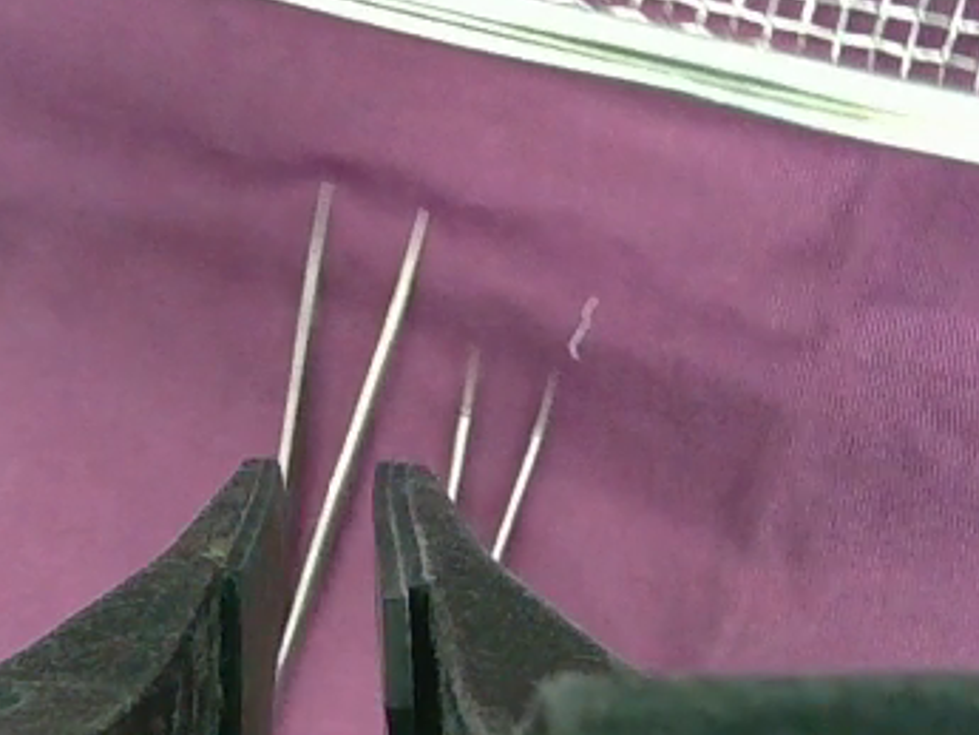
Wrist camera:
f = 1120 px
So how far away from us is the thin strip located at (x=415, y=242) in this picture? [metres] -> 0.189 m.
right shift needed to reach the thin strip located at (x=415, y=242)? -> Yep.
